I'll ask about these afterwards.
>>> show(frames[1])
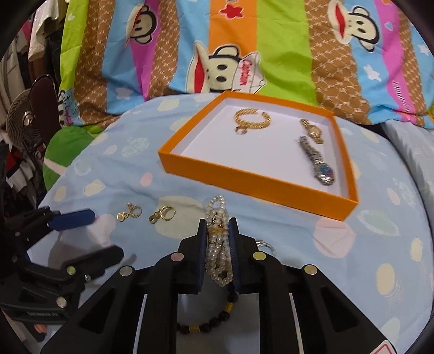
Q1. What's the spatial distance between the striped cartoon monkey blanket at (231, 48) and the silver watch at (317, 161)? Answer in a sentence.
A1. The straight-line distance between the striped cartoon monkey blanket at (231, 48) and the silver watch at (317, 161) is 383 mm.

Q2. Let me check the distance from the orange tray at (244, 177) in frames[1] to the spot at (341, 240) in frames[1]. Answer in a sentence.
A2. distance from the orange tray at (244, 177) in frames[1] to the spot at (341, 240) in frames[1] is roughly 112 mm

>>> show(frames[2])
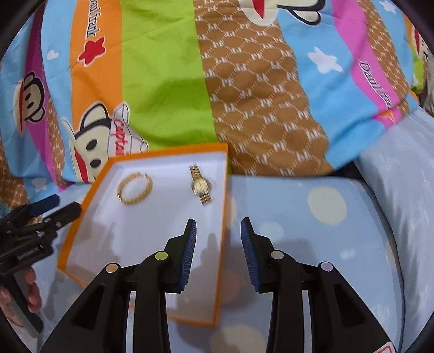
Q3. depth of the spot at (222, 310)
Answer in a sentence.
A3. The spot at (222, 310) sits 115 mm from the camera.

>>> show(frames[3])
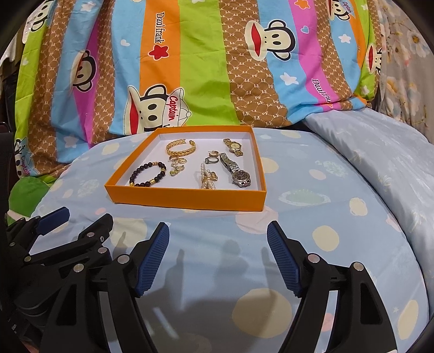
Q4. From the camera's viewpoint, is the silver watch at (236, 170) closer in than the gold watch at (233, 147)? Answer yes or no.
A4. Yes.

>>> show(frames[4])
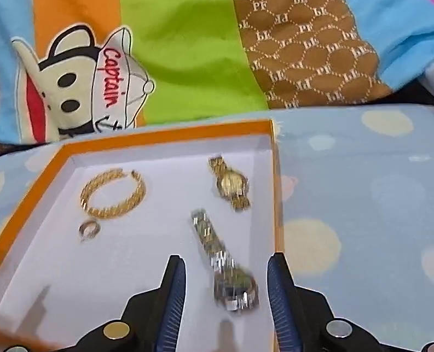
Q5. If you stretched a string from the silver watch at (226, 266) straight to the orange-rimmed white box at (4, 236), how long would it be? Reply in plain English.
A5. Straight-line distance, the silver watch at (226, 266) to the orange-rimmed white box at (4, 236): 176 mm.

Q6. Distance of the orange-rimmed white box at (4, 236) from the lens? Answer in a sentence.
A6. The depth of the orange-rimmed white box at (4, 236) is 227 mm.

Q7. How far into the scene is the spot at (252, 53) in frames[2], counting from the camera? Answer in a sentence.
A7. The estimated depth of the spot at (252, 53) in frames[2] from the camera is 192 mm.

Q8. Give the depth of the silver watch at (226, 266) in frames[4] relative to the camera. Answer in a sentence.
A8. The silver watch at (226, 266) in frames[4] has a depth from the camera of 198 mm.

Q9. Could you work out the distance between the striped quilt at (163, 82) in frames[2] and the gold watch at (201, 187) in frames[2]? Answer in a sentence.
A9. The actual distance between the striped quilt at (163, 82) in frames[2] and the gold watch at (201, 187) in frames[2] is close to 170 mm.

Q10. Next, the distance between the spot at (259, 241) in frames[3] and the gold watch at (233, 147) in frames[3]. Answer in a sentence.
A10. Between the spot at (259, 241) in frames[3] and the gold watch at (233, 147) in frames[3], the distance is 195 mm.

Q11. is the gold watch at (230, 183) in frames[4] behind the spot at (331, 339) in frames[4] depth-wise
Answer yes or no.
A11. Yes.

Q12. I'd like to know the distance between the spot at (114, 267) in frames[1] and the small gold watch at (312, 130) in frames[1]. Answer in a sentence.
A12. The 3D distance between the spot at (114, 267) in frames[1] and the small gold watch at (312, 130) in frames[1] comes to 312 mm.

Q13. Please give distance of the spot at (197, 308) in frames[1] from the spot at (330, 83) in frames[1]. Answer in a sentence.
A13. The real-world distance between the spot at (197, 308) in frames[1] and the spot at (330, 83) in frames[1] is approximately 503 mm.

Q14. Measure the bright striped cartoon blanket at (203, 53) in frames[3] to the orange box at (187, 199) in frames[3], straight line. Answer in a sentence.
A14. A string stretched from the bright striped cartoon blanket at (203, 53) in frames[3] to the orange box at (187, 199) in frames[3] would measure 489 mm.

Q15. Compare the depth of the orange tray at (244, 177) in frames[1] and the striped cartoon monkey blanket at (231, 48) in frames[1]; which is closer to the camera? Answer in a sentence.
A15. The nearer to the camera, of the orange tray at (244, 177) in frames[1] and the striped cartoon monkey blanket at (231, 48) in frames[1], is the orange tray.

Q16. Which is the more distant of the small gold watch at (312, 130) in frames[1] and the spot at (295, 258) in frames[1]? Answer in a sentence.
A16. Comparing the small gold watch at (312, 130) in frames[1] with the spot at (295, 258) in frames[1], the object at greater depth is the small gold watch at (312, 130) in frames[1].

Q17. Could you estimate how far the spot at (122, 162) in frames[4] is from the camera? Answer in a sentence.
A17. The camera sees the spot at (122, 162) in frames[4] at a depth of 321 mm.

